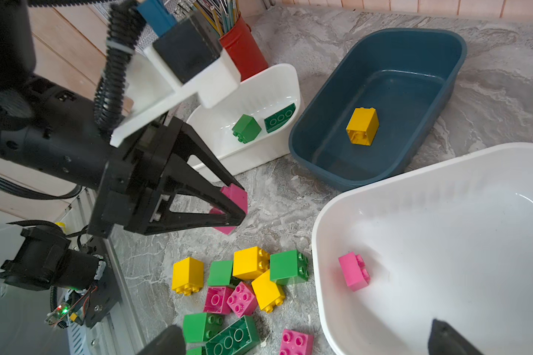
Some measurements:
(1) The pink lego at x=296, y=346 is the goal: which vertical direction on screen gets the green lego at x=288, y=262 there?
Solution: Down
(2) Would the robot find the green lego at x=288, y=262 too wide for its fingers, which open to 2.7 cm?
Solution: Yes
